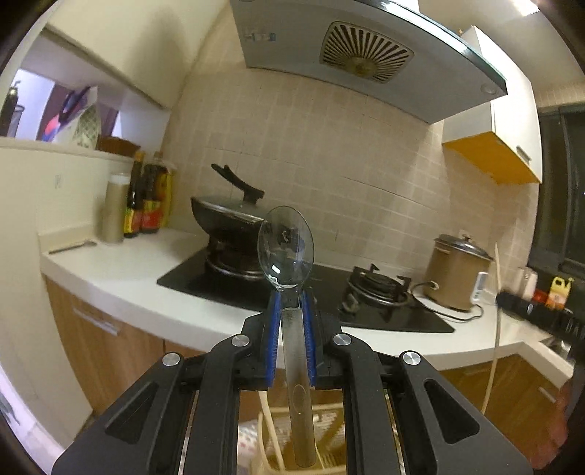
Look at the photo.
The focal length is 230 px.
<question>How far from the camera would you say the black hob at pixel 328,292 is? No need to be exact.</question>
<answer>57 cm</answer>
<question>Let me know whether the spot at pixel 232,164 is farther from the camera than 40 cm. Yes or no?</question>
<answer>Yes</answer>
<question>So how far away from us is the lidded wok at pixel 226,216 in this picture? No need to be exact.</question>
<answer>47 cm</answer>
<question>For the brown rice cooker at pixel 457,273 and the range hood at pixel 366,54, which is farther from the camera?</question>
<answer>The brown rice cooker</answer>
